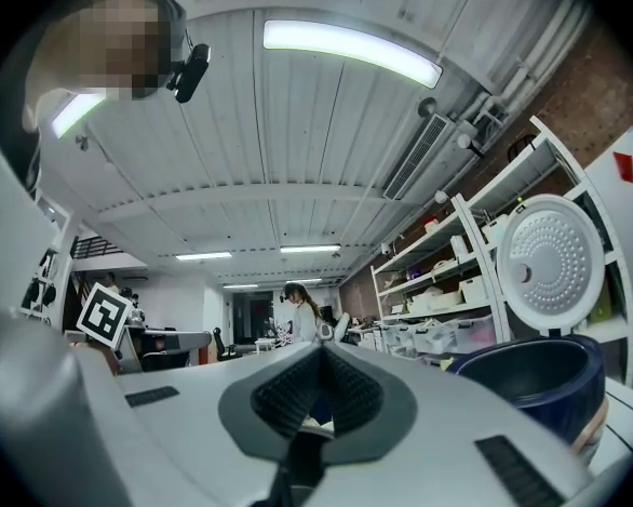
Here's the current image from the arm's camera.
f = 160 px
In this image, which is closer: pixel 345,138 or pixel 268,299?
pixel 345,138
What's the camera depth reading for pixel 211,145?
4.7 ft
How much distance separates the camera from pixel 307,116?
4.3 ft
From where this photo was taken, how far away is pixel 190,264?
13.1 ft
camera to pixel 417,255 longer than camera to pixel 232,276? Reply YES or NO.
NO
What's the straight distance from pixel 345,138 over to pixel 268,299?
16.9 ft
